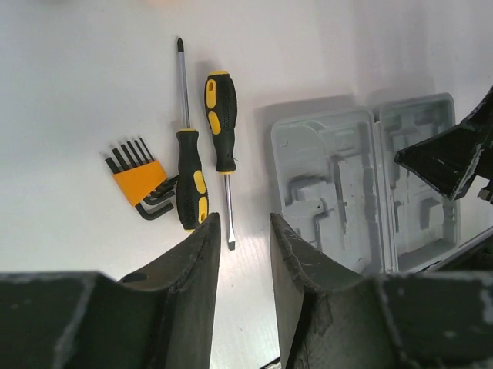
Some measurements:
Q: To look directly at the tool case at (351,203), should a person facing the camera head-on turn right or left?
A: Left.
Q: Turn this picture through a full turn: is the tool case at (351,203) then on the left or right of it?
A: Right.
